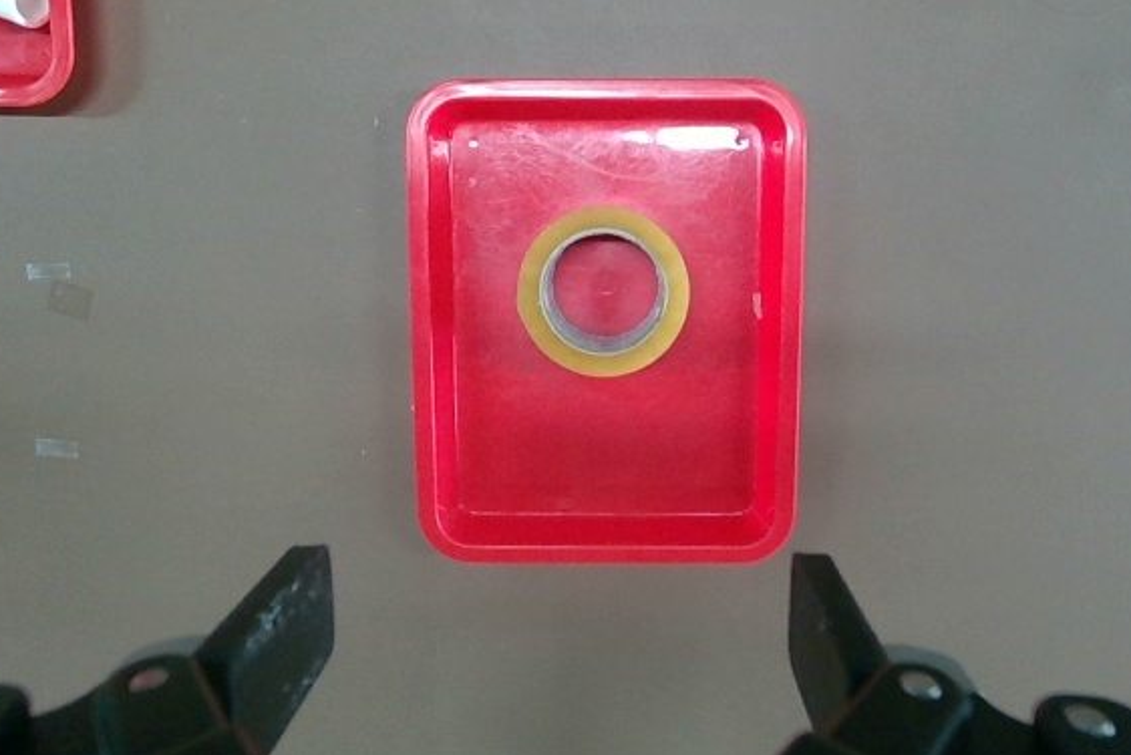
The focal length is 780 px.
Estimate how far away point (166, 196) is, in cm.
55.2
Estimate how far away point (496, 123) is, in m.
0.544
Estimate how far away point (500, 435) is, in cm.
56.9
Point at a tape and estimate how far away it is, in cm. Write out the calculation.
Location: (598, 355)
Edges: (518, 292), (689, 292)
Size in the image = 689 - 518 = 171 px
Real size ~ 11.1 cm
Distance from the camera = focal length * real size / size in the image = 780 * 11.1 / 171 = 50.6 cm
